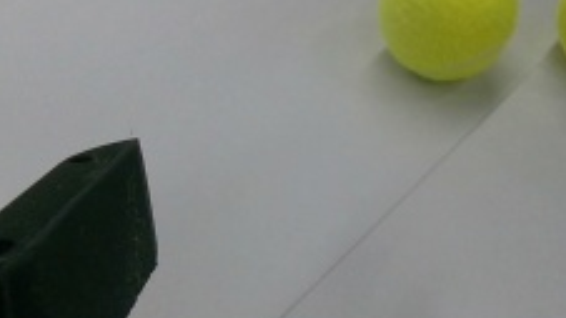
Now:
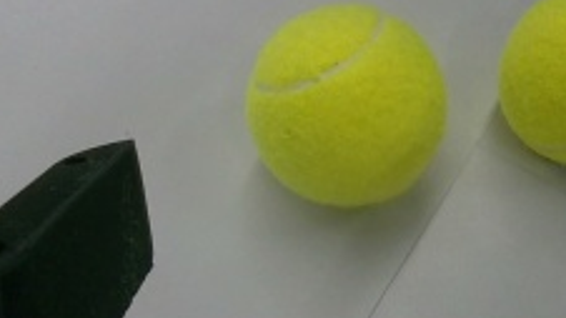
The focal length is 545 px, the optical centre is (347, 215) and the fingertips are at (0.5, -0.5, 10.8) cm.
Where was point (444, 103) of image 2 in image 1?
[516, 5]
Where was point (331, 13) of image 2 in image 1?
out of view
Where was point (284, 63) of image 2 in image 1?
out of view
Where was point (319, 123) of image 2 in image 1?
out of view
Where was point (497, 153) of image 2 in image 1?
[552, 71]
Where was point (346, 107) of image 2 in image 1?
out of view
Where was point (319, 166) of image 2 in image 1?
[429, 28]
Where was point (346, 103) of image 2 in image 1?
out of view
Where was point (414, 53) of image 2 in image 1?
out of view
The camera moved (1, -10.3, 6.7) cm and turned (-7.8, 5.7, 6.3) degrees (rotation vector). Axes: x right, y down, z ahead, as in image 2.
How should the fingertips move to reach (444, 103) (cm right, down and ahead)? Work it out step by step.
Match in image 1: (516, 5)
Lens distortion: small
With the camera's turn undone = (516, 5) rotated by (7.8, -5.7, -6.3) degrees = (438, -95)
Parallax in y = -95 - 103 = -198 px
Pixels from centre = -95 - 215 = -310 px
Depth = (focal length * move down - pixels from centre * move ahead) / parallax = (545 * (-10.3) - (-310) * 6.7) / (-198) = (-5613.5 - (-2077)) / (-198) = -3536.5 / (-198) = 17.9 cm
Right of the camera = (x - centre x) * depth / focal length = (444 - 347) * 17.9 / 545 = 3.2 cm
Down from the camera = (y - centre y) * depth / focal length = (103 - 215) * 17.9 / 545 = -3.7 cm
Offset = (right, down, depth) - fingertips = (3.2, -3.7, 17.9) - (0.5, -0.5, 10.8) = (2.7, -3.2, 7.1) cm
Would the fingertips close on that exact spot? no
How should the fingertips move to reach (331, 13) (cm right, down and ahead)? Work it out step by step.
Match in image 1: out of view, so can't triangulate
Depth by eye ~ 16.5 cm
Right of the camera = (x - centre x) * depth / focal length = (331 - 347) * 16.5 / 545 = -0.5 cm
Down from the camera = (y - centre y) * depth / focal length = (13 - 215) * 16.5 / 545 = -6.1 cm
Offset = (right, down, depth) - fingertips = (-0.5, -6.1, 16.5) - (0.5, -0.5, 10.8) = (-1.0, -5.6, 5.7) cm
Would the fingertips close on that exact spot? no
